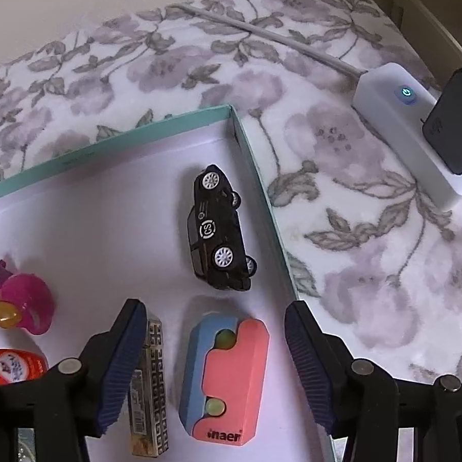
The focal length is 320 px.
**Question:** What is the length of the black toy car at <218, 229> at its widest or tallest, whichever is longer? Measure in inches.
**Answer:** 3

**Question:** Which of the black toy car at <218, 229> and the teal box at <105, 221> is the camera farther from?
**Answer:** teal box

**Question:** Am I right that the black toy car at <218, 229> is wider than 0.76 inches? (yes/no)
**Answer:** yes

